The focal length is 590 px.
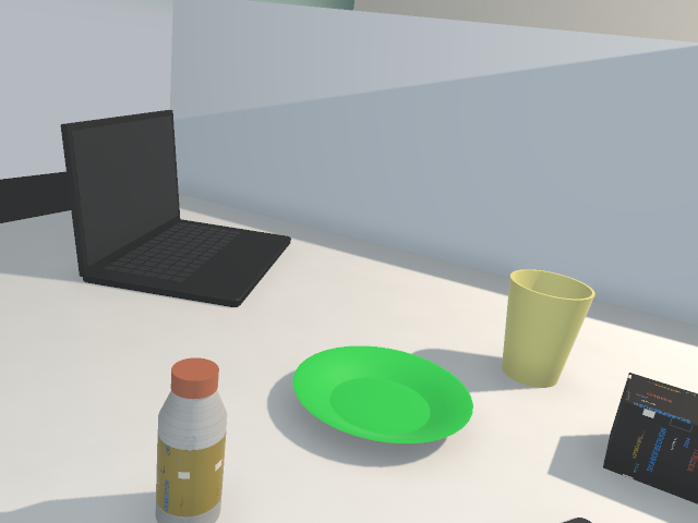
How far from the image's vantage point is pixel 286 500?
1.443ft

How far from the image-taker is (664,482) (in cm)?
50.5

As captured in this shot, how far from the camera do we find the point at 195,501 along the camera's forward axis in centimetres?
39.1

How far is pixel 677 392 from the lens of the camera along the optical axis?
0.534 m

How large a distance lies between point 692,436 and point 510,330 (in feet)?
0.690

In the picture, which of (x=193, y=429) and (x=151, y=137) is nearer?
(x=193, y=429)

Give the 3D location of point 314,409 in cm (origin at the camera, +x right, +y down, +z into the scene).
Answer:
(-3.1, 13.2, 52.8)

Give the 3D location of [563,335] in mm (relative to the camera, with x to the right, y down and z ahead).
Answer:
(229, 79, 628)

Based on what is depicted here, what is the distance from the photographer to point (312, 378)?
585mm

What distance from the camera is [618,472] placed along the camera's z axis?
20.56 inches

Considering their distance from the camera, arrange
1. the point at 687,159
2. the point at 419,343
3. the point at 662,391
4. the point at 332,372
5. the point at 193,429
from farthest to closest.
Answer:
the point at 687,159 > the point at 419,343 > the point at 332,372 > the point at 662,391 > the point at 193,429

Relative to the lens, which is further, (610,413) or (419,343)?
(419,343)

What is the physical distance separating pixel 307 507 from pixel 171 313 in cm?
35.8

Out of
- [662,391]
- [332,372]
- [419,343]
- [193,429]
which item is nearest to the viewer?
[193,429]

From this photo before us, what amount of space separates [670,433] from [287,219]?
83.1 cm

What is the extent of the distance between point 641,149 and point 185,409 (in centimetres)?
79.3

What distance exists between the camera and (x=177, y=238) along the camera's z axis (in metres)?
0.955

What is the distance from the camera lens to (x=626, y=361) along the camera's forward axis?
2.471ft

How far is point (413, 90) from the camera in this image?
3.333ft

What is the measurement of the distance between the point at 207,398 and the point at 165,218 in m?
0.679

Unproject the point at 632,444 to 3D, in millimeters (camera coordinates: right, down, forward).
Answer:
(246, 159, 511)

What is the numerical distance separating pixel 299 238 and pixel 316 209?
9.3 centimetres
